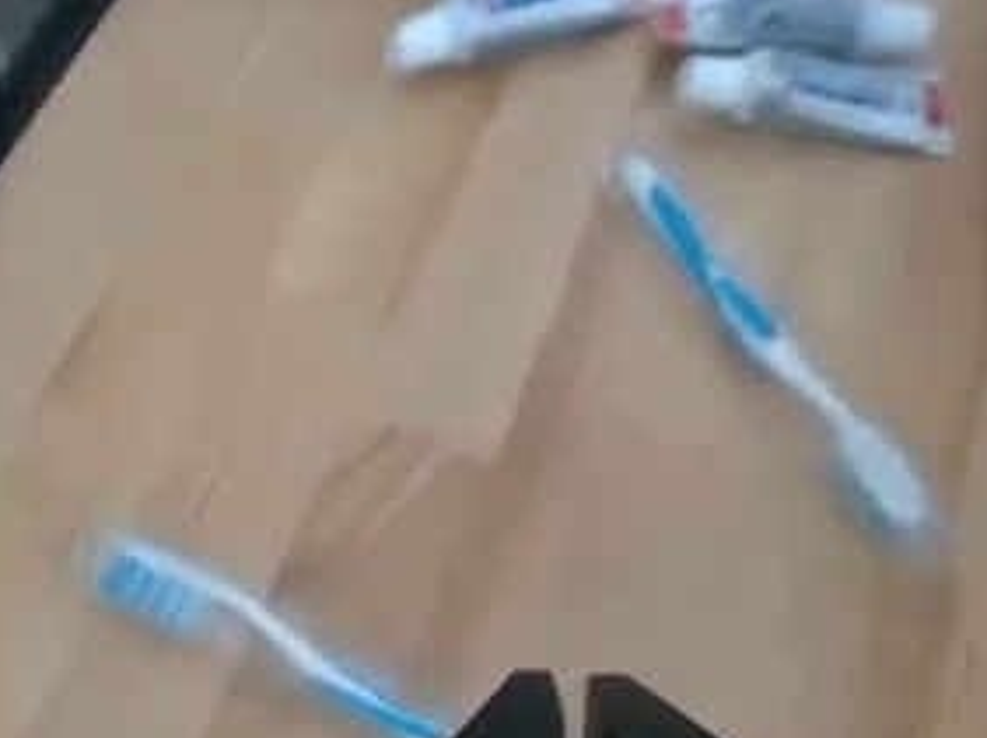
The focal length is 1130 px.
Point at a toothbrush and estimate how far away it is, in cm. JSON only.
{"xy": [883, 484], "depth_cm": 32.0}
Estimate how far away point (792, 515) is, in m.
0.329
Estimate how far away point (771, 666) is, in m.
0.310
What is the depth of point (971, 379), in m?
0.349
